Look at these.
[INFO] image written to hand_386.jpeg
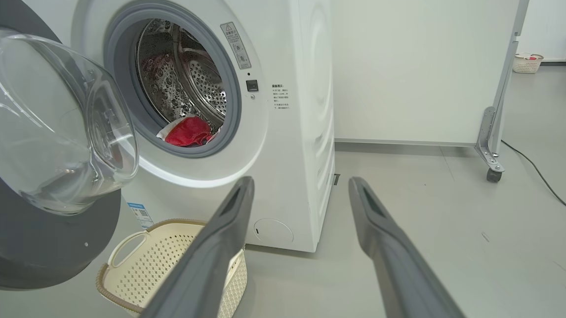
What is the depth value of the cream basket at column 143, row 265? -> 0.589 m
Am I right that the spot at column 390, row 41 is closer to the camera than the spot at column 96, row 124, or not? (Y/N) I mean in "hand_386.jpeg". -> N
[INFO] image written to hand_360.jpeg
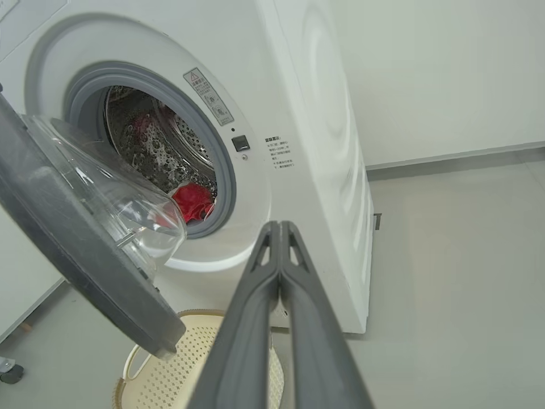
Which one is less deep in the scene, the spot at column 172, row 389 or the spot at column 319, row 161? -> the spot at column 319, row 161
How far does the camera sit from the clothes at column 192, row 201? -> 0.638 m
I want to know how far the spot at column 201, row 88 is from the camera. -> 0.391 m
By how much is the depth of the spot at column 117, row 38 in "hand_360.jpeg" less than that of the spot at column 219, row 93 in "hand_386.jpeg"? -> 0.403 m
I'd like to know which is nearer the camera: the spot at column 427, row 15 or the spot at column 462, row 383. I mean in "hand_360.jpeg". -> the spot at column 462, row 383
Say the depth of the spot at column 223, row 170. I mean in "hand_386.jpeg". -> 0.599 m
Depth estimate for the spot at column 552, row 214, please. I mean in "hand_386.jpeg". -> 0.688 m
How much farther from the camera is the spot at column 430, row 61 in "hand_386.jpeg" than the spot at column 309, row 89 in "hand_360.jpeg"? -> 0.487 m
